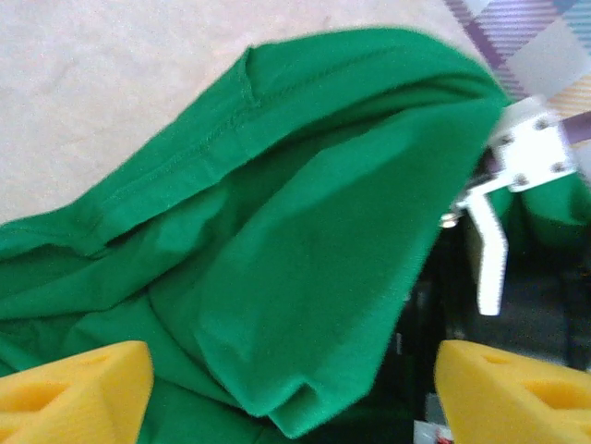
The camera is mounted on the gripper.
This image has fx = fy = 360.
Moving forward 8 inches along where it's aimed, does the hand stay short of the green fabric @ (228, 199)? no
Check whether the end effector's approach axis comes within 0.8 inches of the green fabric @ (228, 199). no
